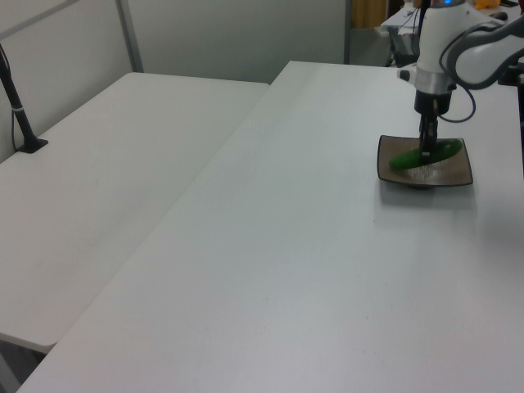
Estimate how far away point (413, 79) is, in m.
1.09
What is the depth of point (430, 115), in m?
1.10
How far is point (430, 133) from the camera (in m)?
1.10
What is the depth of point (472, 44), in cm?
90.4
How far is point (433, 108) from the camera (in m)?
1.09
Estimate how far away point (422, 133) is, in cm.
114.2
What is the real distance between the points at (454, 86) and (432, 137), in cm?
11.6
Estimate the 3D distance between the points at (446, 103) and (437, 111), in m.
0.03
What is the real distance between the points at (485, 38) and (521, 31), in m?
0.06
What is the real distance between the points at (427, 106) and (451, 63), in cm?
15.8
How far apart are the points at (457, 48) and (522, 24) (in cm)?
11.3
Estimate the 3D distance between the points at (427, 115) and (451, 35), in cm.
18.1
